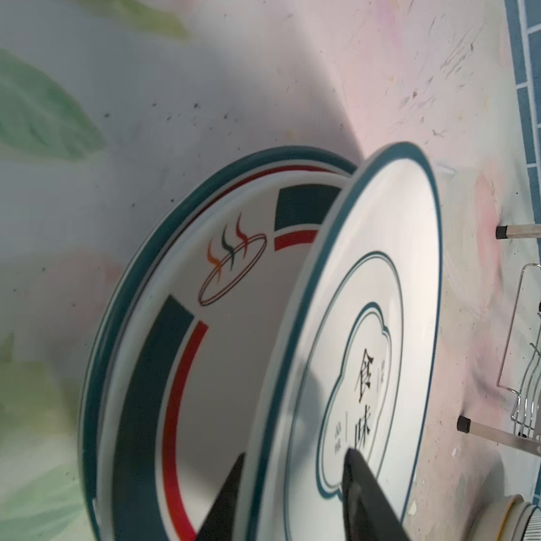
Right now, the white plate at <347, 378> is 4.3 centimeters from the gripper tips.
